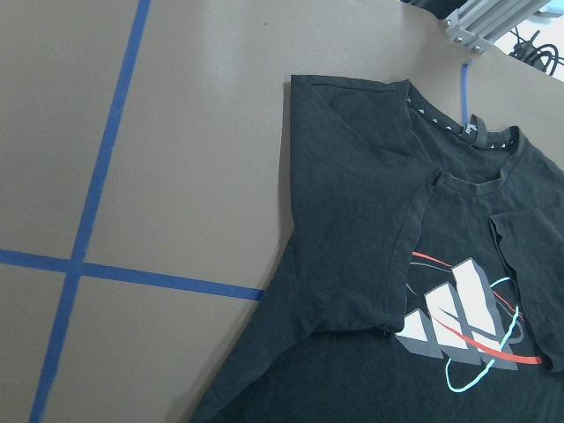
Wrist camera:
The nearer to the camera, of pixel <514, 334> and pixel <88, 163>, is pixel <88, 163>.
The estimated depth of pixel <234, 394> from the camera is 12.4 in.
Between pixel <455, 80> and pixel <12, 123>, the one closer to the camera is pixel <12, 123>.
